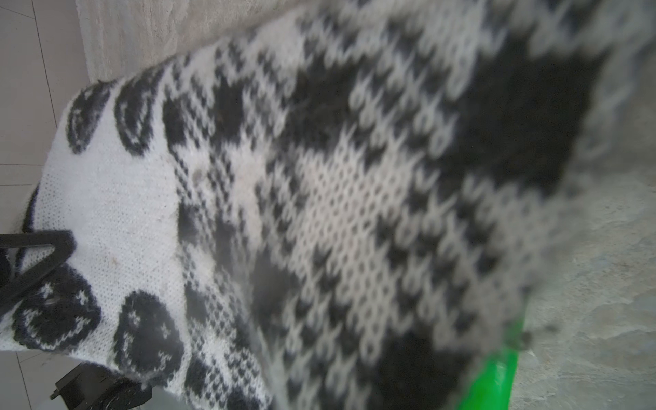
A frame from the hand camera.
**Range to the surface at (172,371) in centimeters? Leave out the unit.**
12.3

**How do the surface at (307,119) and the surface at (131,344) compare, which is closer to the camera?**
surface at (307,119)

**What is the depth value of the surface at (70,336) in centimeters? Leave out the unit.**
13.6

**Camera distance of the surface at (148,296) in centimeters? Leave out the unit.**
13.2

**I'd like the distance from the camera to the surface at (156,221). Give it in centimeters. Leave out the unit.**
12.6

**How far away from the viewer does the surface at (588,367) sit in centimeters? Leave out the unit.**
15.4

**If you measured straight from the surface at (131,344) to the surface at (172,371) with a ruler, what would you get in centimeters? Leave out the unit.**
3.9

